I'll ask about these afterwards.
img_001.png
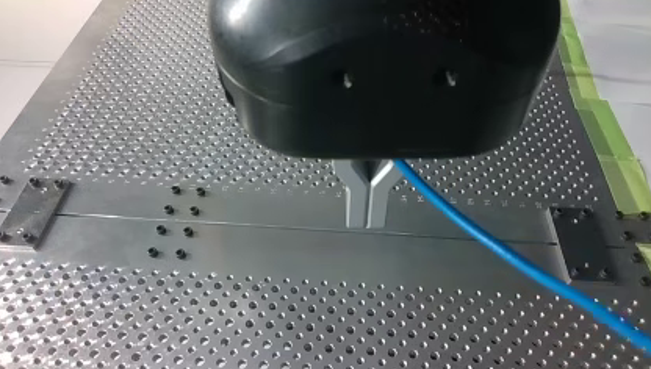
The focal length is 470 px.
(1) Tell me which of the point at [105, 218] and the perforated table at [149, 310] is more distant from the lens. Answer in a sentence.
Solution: Of the pair the point at [105, 218] and the perforated table at [149, 310], the one farther out is the point at [105, 218].
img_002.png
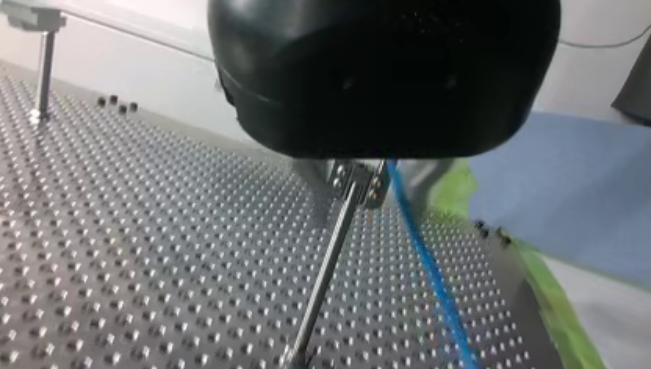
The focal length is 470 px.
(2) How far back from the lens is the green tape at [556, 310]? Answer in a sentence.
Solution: From the viewpoint of this photo, the green tape at [556, 310] is 46.6 cm away.
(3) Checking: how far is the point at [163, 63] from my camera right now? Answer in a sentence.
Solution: From the lens, the point at [163, 63] is about 110.7 cm away.
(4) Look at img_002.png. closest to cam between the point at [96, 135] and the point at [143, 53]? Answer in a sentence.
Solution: Of the point at [96, 135] and the point at [143, 53], the one in front from the camera's view is the point at [96, 135].
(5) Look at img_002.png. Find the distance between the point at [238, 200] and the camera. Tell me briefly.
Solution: The point at [238, 200] sits 47.6 cm from the camera.
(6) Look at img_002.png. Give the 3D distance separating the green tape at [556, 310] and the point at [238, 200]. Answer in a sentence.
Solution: Going straight from the green tape at [556, 310] to the point at [238, 200] covers 33.3 cm.
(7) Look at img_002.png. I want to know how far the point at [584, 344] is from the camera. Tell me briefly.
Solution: The point at [584, 344] sits 41.5 cm from the camera.
